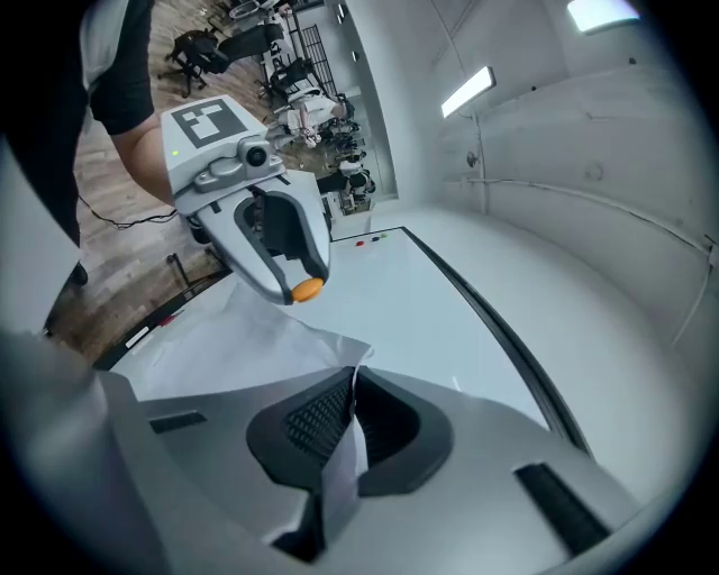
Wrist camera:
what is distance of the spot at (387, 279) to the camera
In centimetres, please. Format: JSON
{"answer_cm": 28.9}

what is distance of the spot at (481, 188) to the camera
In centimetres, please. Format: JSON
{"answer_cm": 190.3}

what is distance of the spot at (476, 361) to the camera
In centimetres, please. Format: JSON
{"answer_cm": 11.5}

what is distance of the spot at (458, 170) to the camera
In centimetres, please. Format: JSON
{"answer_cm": 247.2}

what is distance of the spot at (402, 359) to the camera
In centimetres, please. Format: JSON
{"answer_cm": 14.5}

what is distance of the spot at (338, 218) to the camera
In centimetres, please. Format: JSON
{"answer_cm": 401.0}

